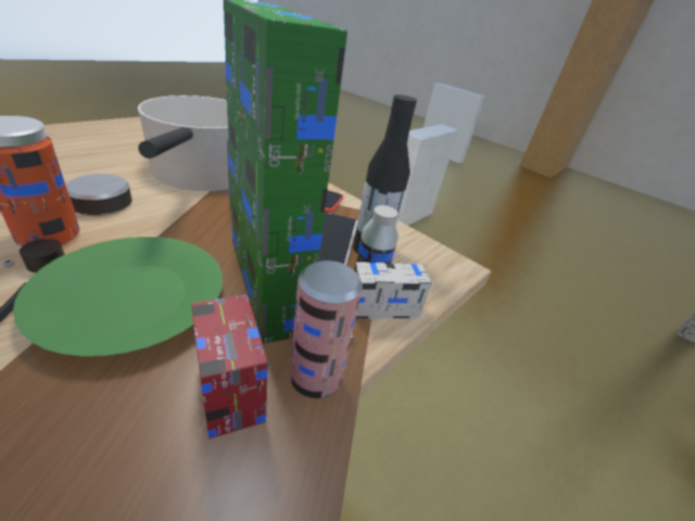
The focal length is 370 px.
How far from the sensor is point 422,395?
3.588 feet

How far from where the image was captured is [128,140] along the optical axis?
79.8 centimetres

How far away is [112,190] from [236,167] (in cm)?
26.1

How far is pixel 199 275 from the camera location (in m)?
0.461

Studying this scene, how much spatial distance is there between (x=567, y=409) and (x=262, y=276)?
3.877 ft

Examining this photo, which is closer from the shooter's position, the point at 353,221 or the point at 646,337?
the point at 353,221

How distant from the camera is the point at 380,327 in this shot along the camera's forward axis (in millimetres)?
451

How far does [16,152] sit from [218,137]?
27.6 centimetres

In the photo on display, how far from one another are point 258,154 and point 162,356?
0.230m

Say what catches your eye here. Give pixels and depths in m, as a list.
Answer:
- bottle (388, 166): 0.482 m
- box (279, 149): 0.279 m
- pot (201, 148): 0.616 m

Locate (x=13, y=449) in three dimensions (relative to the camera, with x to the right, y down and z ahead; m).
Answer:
(-0.259, 0.147, 0.283)

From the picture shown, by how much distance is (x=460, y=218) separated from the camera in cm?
210.3

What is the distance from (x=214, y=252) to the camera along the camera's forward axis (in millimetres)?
522

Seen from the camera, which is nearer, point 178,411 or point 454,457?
point 178,411

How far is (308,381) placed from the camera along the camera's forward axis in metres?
0.339

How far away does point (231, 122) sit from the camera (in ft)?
1.352

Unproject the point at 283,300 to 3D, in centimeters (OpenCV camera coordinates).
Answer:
(-6.5, 4.1, 37.4)

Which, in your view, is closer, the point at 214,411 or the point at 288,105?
the point at 288,105
